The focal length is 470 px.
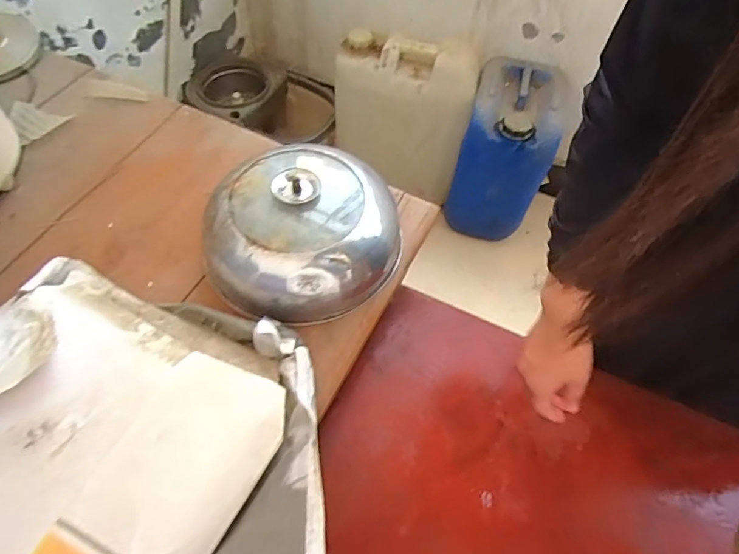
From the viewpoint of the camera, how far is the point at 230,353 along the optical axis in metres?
0.541

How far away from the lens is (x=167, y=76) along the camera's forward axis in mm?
1342

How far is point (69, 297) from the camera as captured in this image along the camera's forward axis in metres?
0.538

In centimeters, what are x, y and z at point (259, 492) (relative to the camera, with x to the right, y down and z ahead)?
(-10.2, 20.1, 44.2)

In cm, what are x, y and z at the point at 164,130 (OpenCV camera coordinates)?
(-32.1, -23.1, 74.5)

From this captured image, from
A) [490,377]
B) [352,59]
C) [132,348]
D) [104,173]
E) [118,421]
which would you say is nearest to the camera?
[118,421]

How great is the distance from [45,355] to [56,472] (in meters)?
0.108

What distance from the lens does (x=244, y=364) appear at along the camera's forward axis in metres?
0.533

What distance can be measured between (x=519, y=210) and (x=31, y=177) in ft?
3.481

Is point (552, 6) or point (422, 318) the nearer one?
point (422, 318)

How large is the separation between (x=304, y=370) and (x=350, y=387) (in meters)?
0.100

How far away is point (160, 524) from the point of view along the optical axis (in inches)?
16.09

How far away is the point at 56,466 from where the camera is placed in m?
0.429

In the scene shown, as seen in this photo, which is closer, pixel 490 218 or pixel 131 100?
pixel 131 100

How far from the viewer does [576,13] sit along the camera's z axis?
3.784ft

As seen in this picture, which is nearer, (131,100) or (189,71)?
(131,100)

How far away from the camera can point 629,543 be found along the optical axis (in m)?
0.536

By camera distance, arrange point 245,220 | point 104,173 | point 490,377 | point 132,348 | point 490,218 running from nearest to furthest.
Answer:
point 132,348
point 245,220
point 490,377
point 104,173
point 490,218

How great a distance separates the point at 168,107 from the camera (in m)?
0.773

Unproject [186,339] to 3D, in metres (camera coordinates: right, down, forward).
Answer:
(-0.211, 0.072, 0.545)

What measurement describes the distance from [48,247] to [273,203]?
12.44 inches

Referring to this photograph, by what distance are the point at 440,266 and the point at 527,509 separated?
2.970 ft

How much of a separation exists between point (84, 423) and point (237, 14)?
1.429 metres
